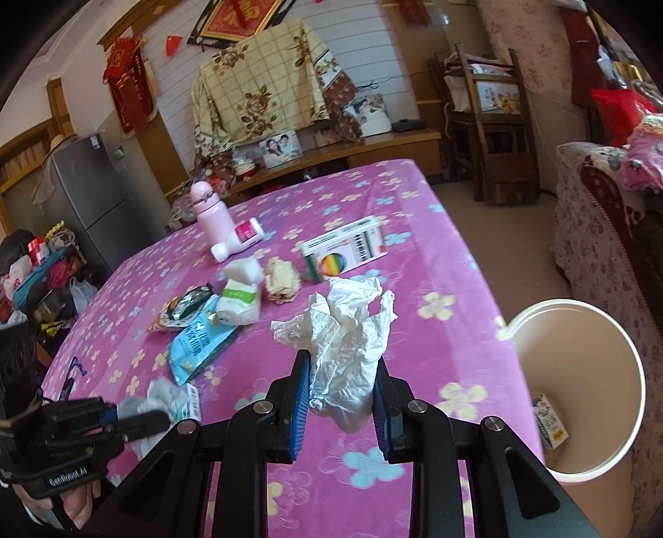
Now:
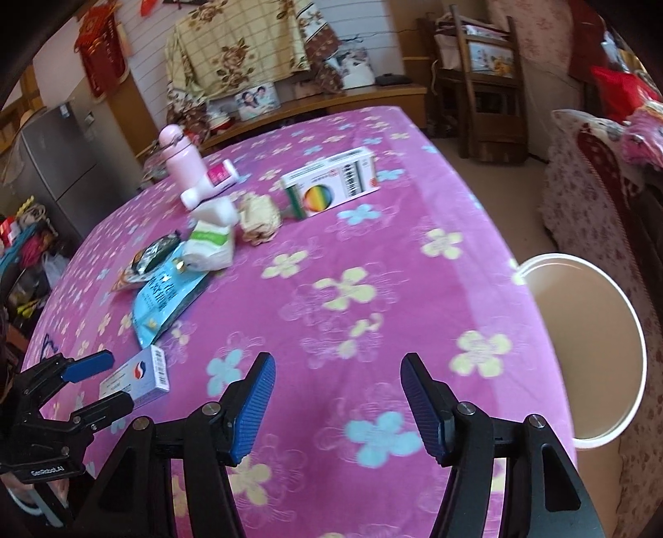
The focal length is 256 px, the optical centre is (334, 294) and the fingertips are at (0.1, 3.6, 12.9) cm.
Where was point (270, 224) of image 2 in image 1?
[291, 287]
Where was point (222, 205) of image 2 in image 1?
[250, 266]
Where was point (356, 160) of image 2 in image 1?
[364, 230]
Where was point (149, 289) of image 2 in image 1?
[185, 336]
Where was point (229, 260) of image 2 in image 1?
[256, 317]
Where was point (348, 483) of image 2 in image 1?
[343, 500]
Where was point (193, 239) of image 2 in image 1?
[225, 297]
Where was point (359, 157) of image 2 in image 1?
[367, 228]
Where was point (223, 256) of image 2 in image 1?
[252, 313]
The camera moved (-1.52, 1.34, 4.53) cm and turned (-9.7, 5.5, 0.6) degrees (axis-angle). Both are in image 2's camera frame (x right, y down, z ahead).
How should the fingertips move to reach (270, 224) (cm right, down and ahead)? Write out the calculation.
In image 1: (291, 287)
Lens distortion: too large to triangulate
Depth by eye ≈ 25.6 cm
Right of the camera ≈ -6.6 cm
Down from the camera ≈ -7.3 cm
From the fingertips = (right, down, depth) − fingertips = (-6.6, -7.3, 25.6) − (0.1, 3.6, 12.9) = (-6.7, -10.9, 12.7) cm
Between the fingers? no
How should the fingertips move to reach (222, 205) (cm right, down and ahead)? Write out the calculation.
In image 1: (250, 266)
Lens distortion: too large to triangulate
Depth by eye ≈ 29.1 cm
Right of the camera ≈ -14.2 cm
Down from the camera ≈ -11.3 cm
From the fingertips = (right, down, depth) − fingertips = (-14.2, -11.3, 29.1) − (0.1, 3.6, 12.9) = (-14.3, -14.9, 16.2) cm
Between the fingers? no
